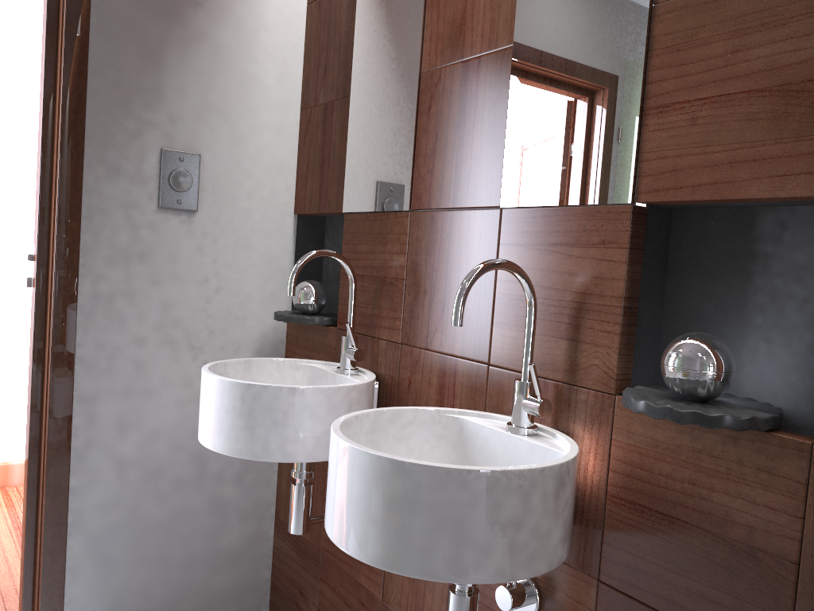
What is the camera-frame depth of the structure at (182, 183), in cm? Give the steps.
Opposite edges: (181, 151), (177, 209)
Real size across the line of sight ≈ 16.4 cm
Apparent size = √((181 − 177)² + (209 − 151)²) = 58 px
Focal length ≈ 700 px
Depth = focal length × real size / apparent size = 700 × 16.4 / 58 = 197.9 cm
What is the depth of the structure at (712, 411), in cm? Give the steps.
Opposite edges: (622, 402), (782, 416)
Real size across the line of sight ≈ 24.1 cm
Apparent size = √((782 − 622)² + (416 − 402)²) = 161 px
Depth = focal length × real size / apparent size = 700 × 24.1 / 161 = 104.8 cm
